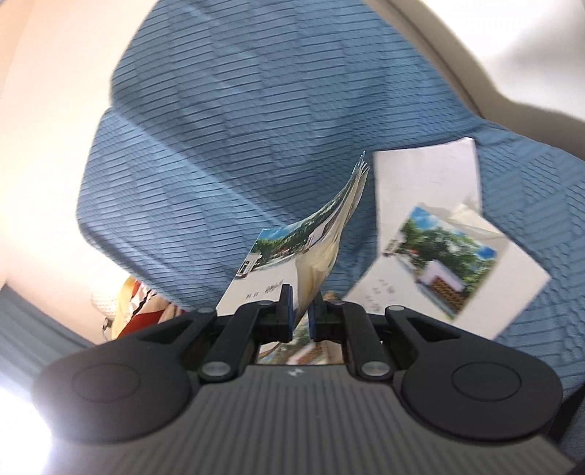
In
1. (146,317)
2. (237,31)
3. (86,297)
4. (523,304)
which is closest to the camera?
(523,304)

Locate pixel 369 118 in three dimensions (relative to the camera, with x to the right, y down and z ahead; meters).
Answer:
(0.106, -0.162, 0.365)

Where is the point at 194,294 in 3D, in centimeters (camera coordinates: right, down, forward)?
(-20.9, 13.2, 51.4)

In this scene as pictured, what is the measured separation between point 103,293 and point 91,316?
41.7 centimetres

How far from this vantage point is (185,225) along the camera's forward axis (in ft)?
1.483

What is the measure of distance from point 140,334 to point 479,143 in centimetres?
44.1

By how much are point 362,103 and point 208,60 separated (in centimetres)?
22.3

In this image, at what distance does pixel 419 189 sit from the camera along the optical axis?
38.8 centimetres

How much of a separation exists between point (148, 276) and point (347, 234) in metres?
0.403

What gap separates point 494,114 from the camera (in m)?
0.396

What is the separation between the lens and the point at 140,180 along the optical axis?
40.9cm

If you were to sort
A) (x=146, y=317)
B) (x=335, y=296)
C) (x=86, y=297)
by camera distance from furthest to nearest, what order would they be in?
1. (x=86, y=297)
2. (x=146, y=317)
3. (x=335, y=296)

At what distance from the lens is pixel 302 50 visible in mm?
307

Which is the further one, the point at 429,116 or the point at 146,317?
the point at 146,317

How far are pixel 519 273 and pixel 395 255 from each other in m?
0.192

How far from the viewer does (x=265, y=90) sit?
330mm

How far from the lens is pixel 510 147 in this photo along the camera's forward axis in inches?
10.82

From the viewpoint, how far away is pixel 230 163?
1.198ft

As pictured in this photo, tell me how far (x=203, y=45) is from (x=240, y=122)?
129 millimetres

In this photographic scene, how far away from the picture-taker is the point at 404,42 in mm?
296

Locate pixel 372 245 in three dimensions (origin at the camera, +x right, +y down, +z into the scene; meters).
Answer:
(0.123, 0.027, 0.433)

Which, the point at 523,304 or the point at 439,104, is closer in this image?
the point at 523,304
